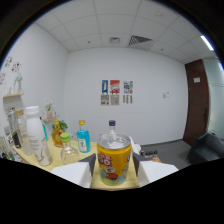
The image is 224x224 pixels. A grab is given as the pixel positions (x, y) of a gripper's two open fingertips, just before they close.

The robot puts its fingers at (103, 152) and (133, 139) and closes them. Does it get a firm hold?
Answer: No

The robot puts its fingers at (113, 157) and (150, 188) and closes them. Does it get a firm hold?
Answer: No

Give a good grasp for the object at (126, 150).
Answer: [[91, 152], [140, 153]]

